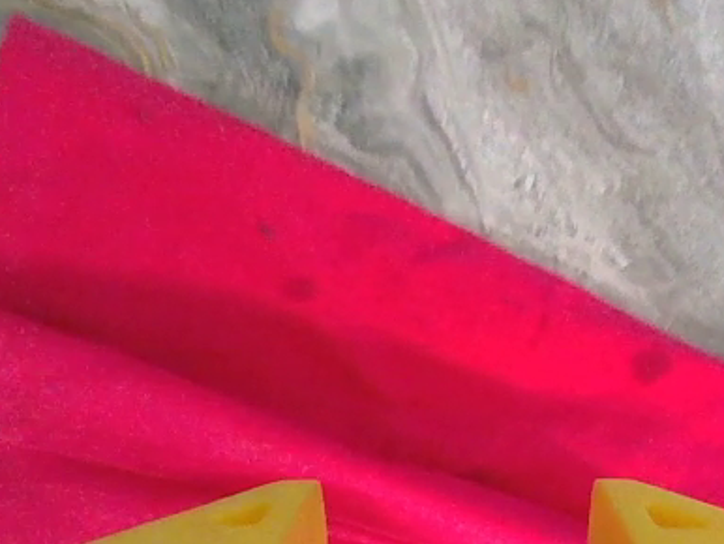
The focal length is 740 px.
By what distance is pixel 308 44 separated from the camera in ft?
0.70

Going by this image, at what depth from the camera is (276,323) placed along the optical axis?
8.00 inches

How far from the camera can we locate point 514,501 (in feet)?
0.69

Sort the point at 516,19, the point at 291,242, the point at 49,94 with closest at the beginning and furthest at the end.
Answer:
1. the point at 49,94
2. the point at 291,242
3. the point at 516,19

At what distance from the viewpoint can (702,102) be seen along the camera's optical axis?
0.797ft

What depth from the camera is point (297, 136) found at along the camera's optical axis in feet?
0.70

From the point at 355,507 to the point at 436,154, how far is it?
10.4 centimetres

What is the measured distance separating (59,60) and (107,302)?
0.06 metres

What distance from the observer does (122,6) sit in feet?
0.66

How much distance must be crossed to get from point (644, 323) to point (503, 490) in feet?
0.23

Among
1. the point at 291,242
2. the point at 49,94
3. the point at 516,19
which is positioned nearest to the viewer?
the point at 49,94

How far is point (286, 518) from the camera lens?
0.264 feet

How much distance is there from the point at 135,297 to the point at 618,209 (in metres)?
0.15

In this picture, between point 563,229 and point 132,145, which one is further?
point 563,229

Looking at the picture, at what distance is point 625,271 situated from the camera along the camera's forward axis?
23.8 centimetres

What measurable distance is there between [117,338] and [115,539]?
0.407 ft

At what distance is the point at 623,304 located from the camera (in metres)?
0.24

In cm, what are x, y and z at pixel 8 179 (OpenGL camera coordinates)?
(-8.2, 2.2, -18.1)

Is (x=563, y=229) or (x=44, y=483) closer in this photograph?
(x=44, y=483)

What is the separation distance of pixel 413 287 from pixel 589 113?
8.6cm

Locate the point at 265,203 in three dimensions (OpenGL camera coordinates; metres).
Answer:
(-0.025, 0.018, -0.199)

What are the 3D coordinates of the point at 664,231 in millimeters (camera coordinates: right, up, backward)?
(103, 14, -241)

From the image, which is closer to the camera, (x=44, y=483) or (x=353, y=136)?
(x=44, y=483)
